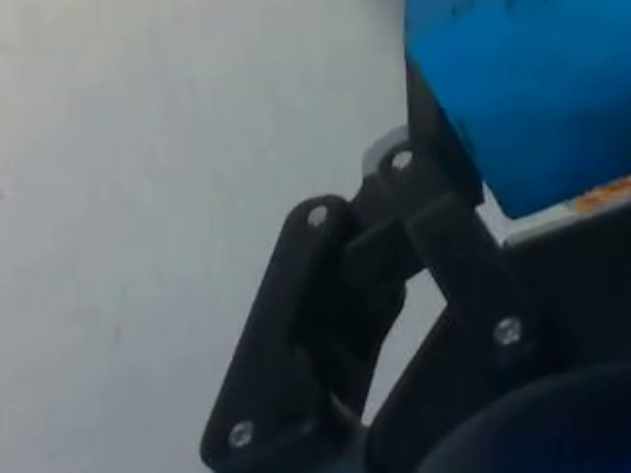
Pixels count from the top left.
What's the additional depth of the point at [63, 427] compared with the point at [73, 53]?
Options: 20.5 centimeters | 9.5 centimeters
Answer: 9.5 centimeters
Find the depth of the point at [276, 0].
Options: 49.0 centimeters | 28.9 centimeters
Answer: 49.0 centimeters
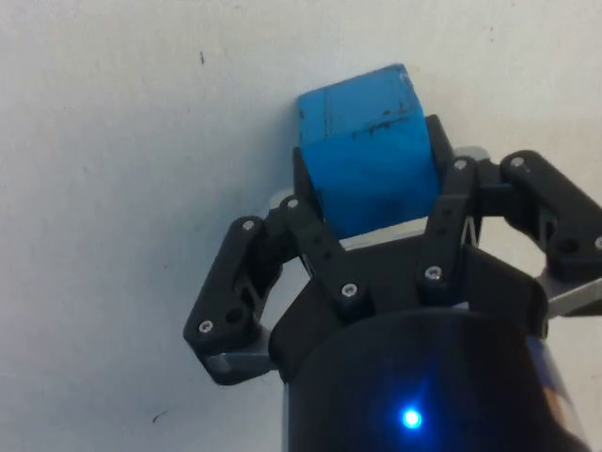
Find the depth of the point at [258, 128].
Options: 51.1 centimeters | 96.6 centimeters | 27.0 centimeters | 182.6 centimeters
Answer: 27.0 centimeters
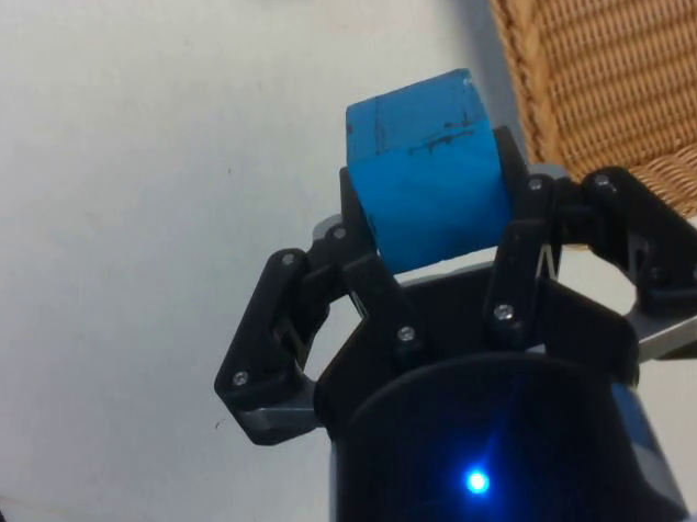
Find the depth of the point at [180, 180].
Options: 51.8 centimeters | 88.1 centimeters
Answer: 51.8 centimeters
